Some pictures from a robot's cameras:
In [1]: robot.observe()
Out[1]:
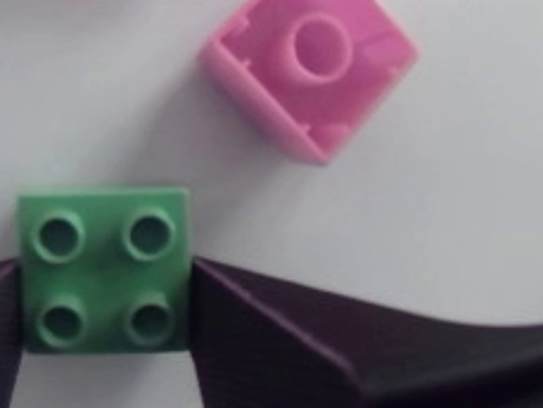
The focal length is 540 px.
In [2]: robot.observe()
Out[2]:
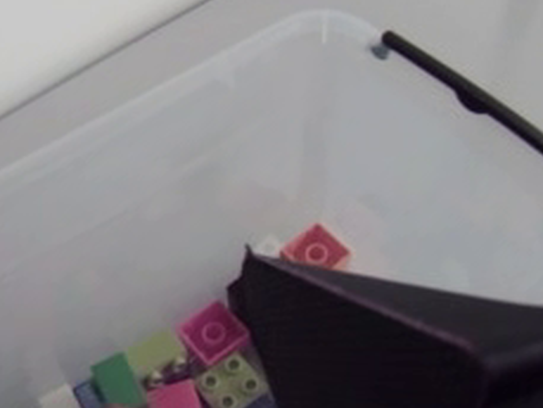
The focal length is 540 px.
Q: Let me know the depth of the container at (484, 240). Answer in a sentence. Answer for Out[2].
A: Seen from the camera, the container at (484, 240) lies at a depth of 24.3 cm.
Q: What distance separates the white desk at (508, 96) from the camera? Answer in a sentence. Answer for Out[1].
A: The range from the camera to the white desk at (508, 96) is 13.8 cm.
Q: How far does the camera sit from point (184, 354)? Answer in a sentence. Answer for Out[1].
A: The distance from the camera to point (184, 354) is 12.0 cm.
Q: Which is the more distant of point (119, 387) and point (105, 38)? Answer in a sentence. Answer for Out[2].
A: Between point (105, 38) and point (119, 387), the one that lies farther from the camera is point (105, 38).
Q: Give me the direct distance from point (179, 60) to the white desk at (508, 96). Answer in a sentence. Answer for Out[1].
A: The straight-line distance between point (179, 60) and the white desk at (508, 96) is 9.1 cm.
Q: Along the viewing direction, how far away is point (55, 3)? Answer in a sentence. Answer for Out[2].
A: The distance between the lens and point (55, 3) is 44.3 cm.
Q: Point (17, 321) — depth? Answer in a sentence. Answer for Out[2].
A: The depth of point (17, 321) is 22.3 cm.
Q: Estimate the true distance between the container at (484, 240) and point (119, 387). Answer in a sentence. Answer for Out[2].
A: The vector from the container at (484, 240) to point (119, 387) has a length of 18.8 cm.
